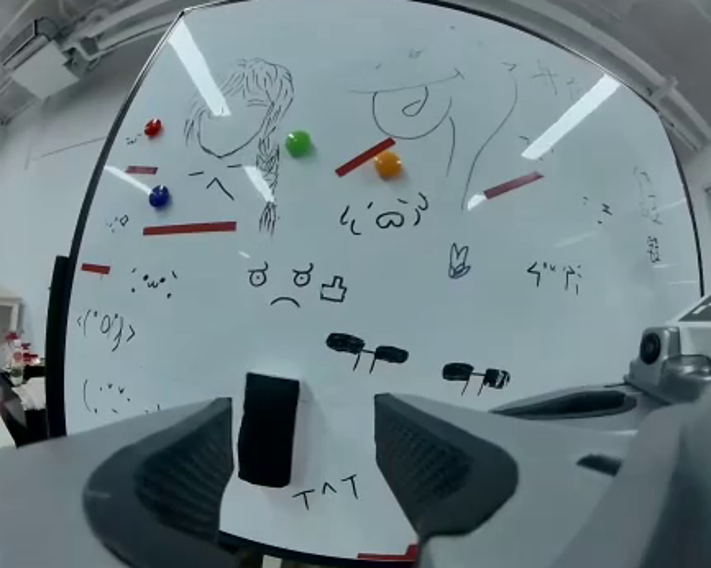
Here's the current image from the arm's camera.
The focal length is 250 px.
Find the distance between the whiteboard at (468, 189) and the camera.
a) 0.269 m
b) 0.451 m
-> a
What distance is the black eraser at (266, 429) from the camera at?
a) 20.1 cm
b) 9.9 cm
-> a
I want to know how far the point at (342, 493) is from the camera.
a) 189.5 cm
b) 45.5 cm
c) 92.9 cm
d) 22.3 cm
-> d
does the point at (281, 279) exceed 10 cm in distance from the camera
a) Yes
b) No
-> a
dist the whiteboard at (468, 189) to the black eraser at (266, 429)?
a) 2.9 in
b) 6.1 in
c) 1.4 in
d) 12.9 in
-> d
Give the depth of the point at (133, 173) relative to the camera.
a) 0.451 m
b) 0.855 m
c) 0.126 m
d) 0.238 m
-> d
